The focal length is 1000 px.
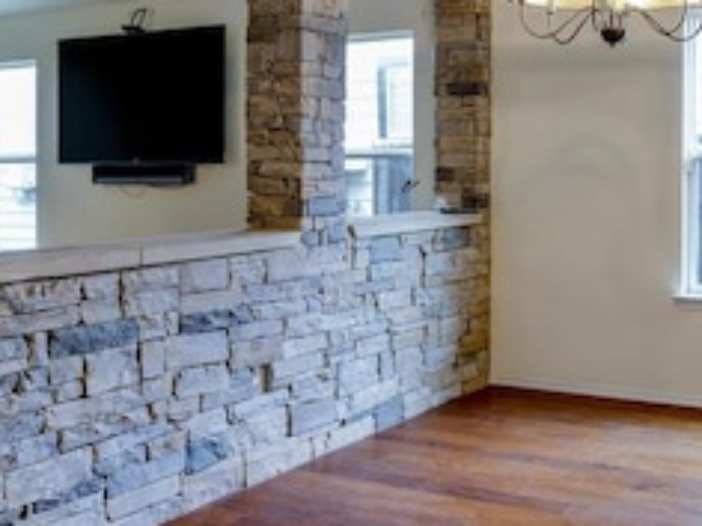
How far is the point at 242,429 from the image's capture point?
408 cm

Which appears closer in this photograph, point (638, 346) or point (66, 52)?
point (638, 346)

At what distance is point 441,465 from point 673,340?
155cm

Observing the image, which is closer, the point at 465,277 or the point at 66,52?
the point at 465,277

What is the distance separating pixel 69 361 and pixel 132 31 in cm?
414

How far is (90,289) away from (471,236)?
8.33ft

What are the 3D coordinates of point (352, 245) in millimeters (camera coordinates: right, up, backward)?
(20, 88, -4576)

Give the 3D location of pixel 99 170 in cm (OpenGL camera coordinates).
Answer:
(-174, 67, -734)

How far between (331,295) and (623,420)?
159cm

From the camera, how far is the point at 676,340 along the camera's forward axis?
16.6ft

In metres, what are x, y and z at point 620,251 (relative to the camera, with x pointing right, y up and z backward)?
(1.43, 0.06, -5.18)

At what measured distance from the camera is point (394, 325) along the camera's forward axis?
4893 mm

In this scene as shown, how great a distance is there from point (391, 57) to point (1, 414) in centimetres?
358

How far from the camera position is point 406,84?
6.06 m

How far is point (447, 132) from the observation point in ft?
18.2

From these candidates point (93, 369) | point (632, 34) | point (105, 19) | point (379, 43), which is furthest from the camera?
point (105, 19)

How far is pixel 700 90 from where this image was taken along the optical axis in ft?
16.1

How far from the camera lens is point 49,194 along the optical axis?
771cm

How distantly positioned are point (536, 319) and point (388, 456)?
1.46 meters

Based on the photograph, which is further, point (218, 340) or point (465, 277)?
point (465, 277)

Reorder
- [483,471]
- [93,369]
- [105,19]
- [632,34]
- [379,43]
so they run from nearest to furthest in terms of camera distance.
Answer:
[93,369] < [483,471] < [632,34] < [379,43] < [105,19]

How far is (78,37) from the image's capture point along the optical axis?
7365 mm

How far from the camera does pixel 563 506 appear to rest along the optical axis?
3.74 meters
